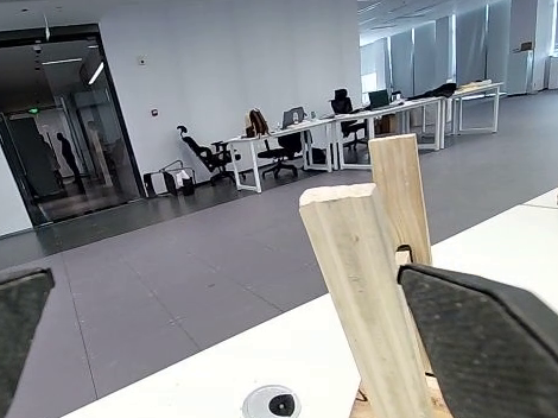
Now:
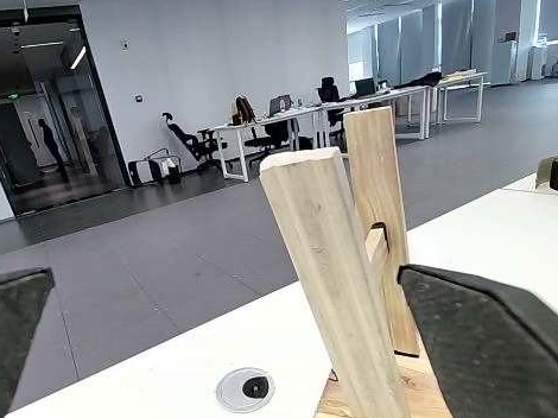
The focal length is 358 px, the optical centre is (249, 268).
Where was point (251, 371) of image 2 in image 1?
[276, 388]
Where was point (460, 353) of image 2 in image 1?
on the gripper
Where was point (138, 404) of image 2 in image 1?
out of view
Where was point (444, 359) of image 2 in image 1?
on the gripper
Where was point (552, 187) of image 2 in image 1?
out of view
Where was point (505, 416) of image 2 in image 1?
on the gripper
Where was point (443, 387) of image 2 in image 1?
on the gripper
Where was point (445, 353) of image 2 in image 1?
on the gripper
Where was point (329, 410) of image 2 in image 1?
out of view
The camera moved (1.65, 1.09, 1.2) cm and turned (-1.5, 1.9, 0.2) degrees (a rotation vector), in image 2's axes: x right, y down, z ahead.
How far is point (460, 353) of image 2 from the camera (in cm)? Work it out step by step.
In image 1: it moves with the camera, so can't triangulate
Depth by eye: about 7.4 cm
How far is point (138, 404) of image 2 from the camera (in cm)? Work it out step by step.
In image 1: out of view, so can't triangulate
Depth by eye: about 38.7 cm
